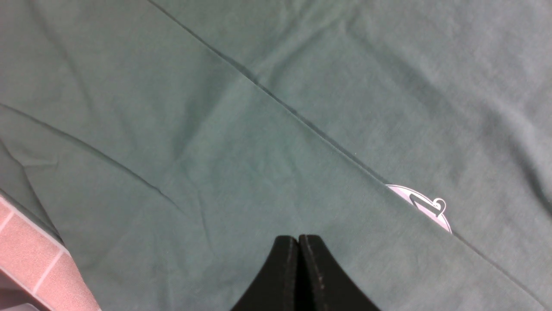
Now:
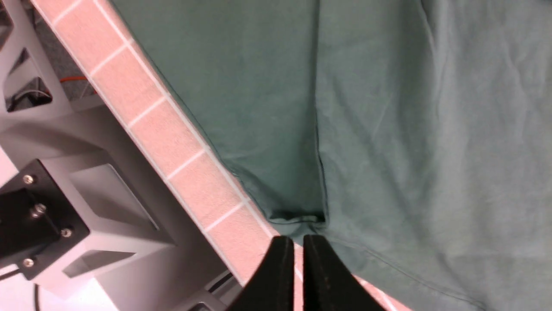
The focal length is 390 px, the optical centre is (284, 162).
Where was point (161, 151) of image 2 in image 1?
[20, 266]
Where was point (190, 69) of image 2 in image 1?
[29, 176]
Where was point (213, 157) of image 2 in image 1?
[71, 255]
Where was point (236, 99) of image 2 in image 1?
[79, 190]
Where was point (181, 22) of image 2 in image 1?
[12, 137]
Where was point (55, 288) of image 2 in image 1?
out of view
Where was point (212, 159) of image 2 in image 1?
[71, 257]
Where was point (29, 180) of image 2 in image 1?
out of view
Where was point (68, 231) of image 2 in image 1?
out of view
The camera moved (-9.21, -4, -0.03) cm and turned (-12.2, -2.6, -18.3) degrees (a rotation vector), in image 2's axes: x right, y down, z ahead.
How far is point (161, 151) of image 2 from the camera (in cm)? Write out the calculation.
In image 1: (20, 266)
Lens distortion: small
Corrected for the turn = (20, 266) rotated by (12.2, 2.6, 18.3) degrees = (42, 99)
Disparity in x = 42 - 161 = -119 px
Pixels from centre = 42 - 284 = -242 px
Depth = (focal length * move right - pixels from centre * move ahead) / disparity = (390 * (-9.21) - (-242) * (-0.03)) / (-119) = (-3591.9 - 7.26) / (-119) = -3599.16 / (-119) = 30.2 cm
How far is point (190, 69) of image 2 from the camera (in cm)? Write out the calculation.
In image 1: (29, 176)
Lens distortion: small
Corrected for the turn = (29, 176) rotated by (12.2, 2.6, 18.3) degrees = (66, 15)
Disparity in x = 66 - 190 = -124 px
Pixels from centre = 66 - 284 = -218 px
Depth = (focal length * move right - pixels from centre * move ahead) / disparity = (390 * (-9.21) - (-218) * (-0.03)) / (-124) = (-3591.9 - 6.54) / (-124) = -3598.44 / (-124) = 29.0 cm
